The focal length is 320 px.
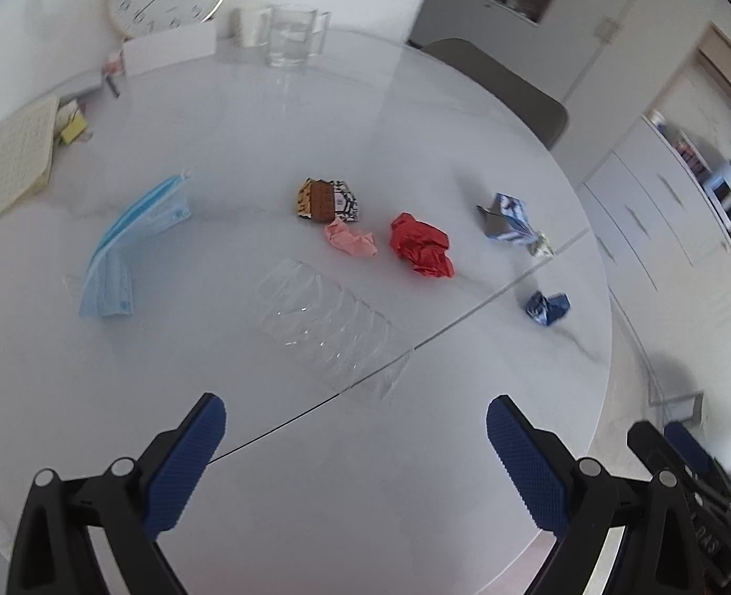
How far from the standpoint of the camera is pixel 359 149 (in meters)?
0.40

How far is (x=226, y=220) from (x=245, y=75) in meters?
0.35

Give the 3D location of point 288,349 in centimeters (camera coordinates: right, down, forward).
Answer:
(-6.3, 4.3, 26.0)

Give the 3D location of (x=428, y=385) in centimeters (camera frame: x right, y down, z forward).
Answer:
(5.6, 7.7, 27.8)

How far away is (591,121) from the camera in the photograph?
129.8 cm

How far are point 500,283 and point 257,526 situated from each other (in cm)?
34.9

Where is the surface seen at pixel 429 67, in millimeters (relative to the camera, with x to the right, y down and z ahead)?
(164, -575, 648)

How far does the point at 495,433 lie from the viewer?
0.338ft

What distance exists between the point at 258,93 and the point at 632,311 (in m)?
2.21

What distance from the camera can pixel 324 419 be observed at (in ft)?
0.79

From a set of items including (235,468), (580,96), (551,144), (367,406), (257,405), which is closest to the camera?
(235,468)

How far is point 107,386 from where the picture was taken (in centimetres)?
20.0

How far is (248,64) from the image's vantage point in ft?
1.53

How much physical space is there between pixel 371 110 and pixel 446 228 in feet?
0.83

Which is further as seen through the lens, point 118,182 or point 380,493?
point 118,182

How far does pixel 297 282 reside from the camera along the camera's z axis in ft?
0.95

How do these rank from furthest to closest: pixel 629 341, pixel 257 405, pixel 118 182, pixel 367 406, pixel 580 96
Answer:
1. pixel 629 341
2. pixel 580 96
3. pixel 118 182
4. pixel 367 406
5. pixel 257 405

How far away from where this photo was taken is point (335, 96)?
46.2 centimetres

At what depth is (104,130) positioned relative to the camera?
321mm

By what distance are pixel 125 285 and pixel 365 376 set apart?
0.764ft

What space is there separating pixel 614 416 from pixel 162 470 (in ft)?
6.30

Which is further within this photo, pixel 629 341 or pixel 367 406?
pixel 629 341

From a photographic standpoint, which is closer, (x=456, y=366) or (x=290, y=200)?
(x=456, y=366)
